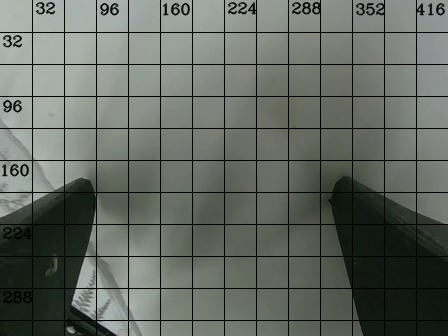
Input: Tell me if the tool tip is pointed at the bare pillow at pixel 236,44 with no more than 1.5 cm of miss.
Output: nope
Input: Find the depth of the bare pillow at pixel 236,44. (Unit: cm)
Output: approx. 15.5 cm
